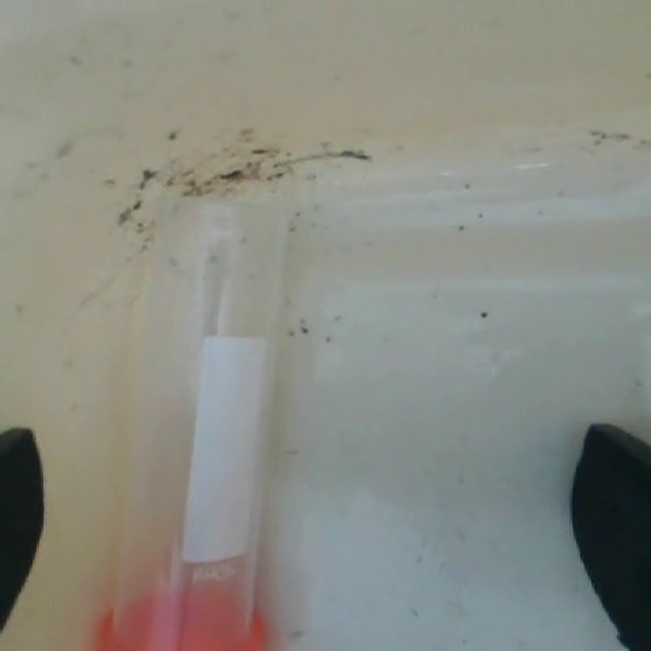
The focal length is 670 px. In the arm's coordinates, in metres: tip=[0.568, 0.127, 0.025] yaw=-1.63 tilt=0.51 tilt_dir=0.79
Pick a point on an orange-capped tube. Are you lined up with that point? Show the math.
Orange-capped tube: at (216, 449)
Going straight down, the gripper lands at: (347, 448)
Offset right in the image: about -0.020 m
Offset up in the image: about 0.002 m
Image right, in the arm's axes = (cos(yaw), sin(yaw)) = (cos(-1.63), sin(-1.63)) = (-0.059, -0.998)
Image up, in the arm's axes = (-sin(yaw), cos(yaw)) = (0.998, -0.059)
Move = offset right * image right + offset up * image up = -0.020 * (-0.059, -0.998) + 0.002 * (0.998, -0.059) = (0.003, 0.020) m
Goal = tip + move = (0.568, 0.127) + (0.003, 0.020) = (0.571, 0.147) m
Length of the move = sqrt(0.003^2 + 0.020^2) = 0.02022 m
Lined up (within 0.02 m)? 0.02022 >= 0.02, so no
